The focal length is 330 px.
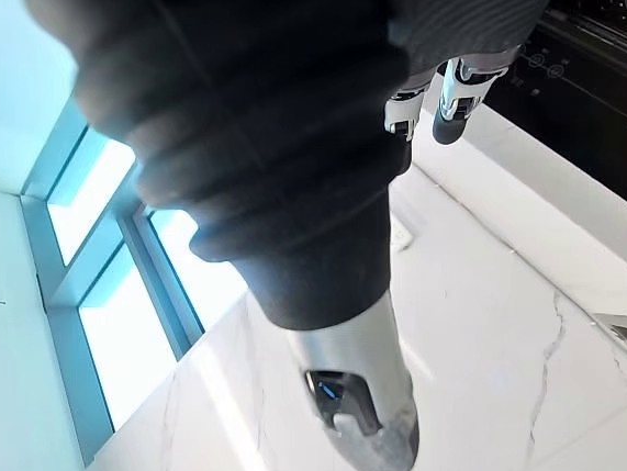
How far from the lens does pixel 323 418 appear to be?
0.073 m

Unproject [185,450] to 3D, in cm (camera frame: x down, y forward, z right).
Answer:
(57.7, 84.9, -34.3)

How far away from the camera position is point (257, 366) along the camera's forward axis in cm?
82.8

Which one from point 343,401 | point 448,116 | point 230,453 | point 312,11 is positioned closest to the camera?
point 312,11

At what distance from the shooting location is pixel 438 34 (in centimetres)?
6.8

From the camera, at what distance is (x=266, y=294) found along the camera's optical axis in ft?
0.202

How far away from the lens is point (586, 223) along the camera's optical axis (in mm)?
321

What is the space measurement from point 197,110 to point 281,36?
15 mm

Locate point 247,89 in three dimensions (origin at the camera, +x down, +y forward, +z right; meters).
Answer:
(-0.020, 0.046, -0.009)

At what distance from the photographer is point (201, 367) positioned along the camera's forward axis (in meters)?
0.907

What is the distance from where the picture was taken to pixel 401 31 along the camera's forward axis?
58mm

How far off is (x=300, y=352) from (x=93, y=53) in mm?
57

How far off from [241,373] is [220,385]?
7.4 centimetres

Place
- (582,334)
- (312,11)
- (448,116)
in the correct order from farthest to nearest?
1. (582,334)
2. (448,116)
3. (312,11)

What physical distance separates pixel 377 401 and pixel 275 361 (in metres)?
0.803

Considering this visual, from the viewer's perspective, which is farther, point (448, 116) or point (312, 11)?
point (448, 116)

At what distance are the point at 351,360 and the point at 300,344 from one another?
0.010 m

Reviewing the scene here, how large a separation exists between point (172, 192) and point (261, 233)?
0.050 ft

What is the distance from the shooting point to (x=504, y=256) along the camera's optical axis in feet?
2.326

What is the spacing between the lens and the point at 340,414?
0.065m

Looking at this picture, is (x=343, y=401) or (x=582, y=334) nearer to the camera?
(x=343, y=401)

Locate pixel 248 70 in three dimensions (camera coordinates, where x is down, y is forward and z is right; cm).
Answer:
(-2.2, 4.5, -0.9)

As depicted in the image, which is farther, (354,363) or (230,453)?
(230,453)
